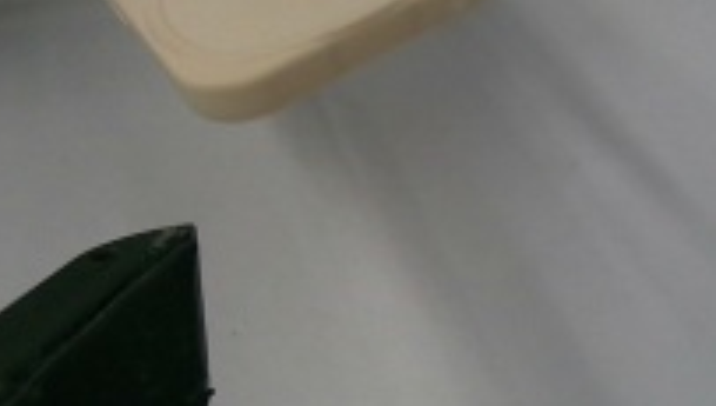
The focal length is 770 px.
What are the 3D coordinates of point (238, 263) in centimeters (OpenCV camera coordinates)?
(-4.0, 2.1, 28.0)

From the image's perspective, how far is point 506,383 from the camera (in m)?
0.220

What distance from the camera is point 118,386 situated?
75 millimetres

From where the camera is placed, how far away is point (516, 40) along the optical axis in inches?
12.04

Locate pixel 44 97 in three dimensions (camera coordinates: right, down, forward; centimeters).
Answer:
(-13.9, -4.8, 37.5)

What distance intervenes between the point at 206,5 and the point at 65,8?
267 mm

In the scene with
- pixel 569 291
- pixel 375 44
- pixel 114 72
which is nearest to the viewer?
pixel 375 44

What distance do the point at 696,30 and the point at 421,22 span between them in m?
0.161

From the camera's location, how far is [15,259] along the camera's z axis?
315mm

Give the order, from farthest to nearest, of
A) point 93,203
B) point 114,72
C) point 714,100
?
point 114,72, point 93,203, point 714,100

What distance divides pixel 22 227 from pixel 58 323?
274mm

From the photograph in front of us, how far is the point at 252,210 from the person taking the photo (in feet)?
0.960

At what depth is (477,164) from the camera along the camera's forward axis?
0.895ft

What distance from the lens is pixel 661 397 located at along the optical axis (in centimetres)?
20.3

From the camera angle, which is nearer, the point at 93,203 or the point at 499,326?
the point at 499,326

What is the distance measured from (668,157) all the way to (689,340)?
0.228 feet

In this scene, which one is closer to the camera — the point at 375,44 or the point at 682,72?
the point at 375,44

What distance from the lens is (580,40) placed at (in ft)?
0.969

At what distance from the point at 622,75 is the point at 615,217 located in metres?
0.066

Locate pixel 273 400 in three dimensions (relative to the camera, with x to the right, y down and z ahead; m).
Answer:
(-0.024, 0.060, 0.242)

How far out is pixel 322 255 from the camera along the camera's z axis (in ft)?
0.884

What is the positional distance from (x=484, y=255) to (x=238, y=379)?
0.087 m

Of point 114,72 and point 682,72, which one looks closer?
point 682,72
